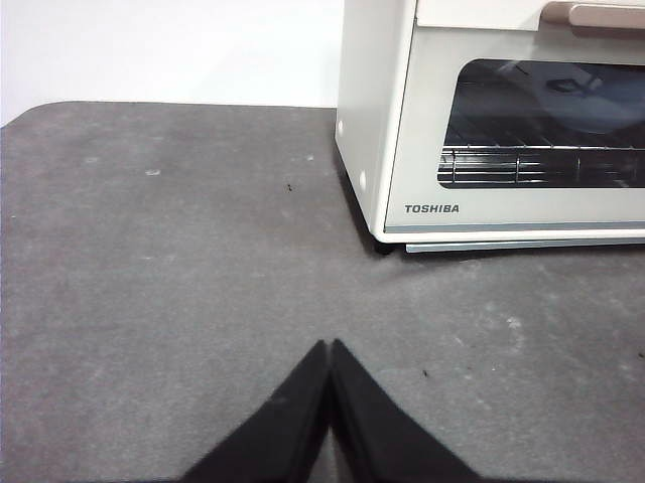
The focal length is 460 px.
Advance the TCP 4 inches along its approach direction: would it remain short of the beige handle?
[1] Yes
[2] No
[1]
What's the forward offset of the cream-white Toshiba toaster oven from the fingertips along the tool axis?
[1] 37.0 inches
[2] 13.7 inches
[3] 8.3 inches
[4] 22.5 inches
[3]
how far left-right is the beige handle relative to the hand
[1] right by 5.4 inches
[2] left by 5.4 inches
[1]
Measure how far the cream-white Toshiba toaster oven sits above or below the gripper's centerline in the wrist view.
Up by 0.2 inches.
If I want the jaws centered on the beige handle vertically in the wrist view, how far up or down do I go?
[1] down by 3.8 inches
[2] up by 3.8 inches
[2]
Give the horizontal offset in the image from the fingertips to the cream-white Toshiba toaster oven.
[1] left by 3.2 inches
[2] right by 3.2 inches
[2]
